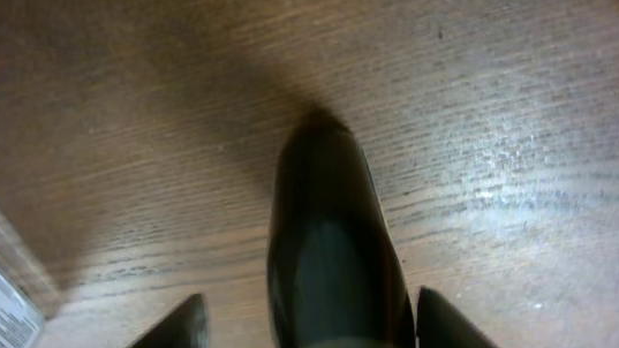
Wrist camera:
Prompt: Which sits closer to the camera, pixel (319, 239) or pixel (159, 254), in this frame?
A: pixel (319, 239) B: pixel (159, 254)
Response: A

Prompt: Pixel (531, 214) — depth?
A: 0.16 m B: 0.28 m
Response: A

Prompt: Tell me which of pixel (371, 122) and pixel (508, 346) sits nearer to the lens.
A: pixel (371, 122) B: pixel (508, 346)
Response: A

